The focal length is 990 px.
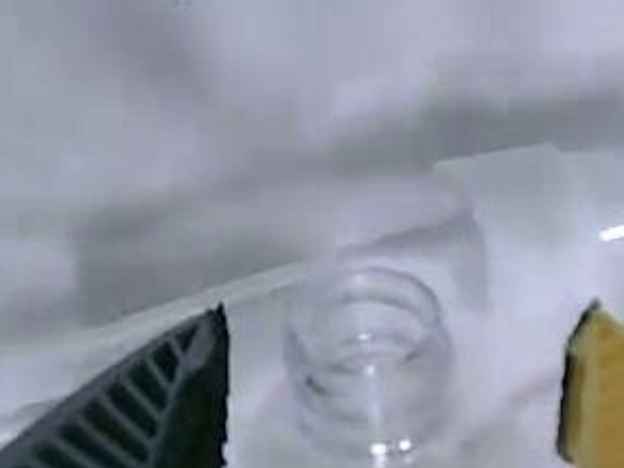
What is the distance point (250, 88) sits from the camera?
151mm

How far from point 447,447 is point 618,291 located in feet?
0.133

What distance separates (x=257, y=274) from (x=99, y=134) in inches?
1.35

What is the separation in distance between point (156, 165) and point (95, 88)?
0.050 feet

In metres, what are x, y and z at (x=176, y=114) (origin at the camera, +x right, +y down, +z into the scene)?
(-0.021, -0.018, 0.151)

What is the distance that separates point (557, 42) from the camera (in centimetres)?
15.6

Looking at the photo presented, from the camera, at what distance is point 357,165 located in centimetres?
15.8

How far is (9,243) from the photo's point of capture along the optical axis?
0.154m

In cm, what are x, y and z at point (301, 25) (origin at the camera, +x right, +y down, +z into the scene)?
(-0.2, -3.2, 14.8)

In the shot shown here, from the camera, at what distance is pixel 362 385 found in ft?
0.564

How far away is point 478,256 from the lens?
0.167 m

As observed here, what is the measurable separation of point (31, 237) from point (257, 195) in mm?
36

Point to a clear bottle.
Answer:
[371, 366]

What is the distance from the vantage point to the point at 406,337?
169 mm

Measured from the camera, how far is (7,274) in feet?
0.513
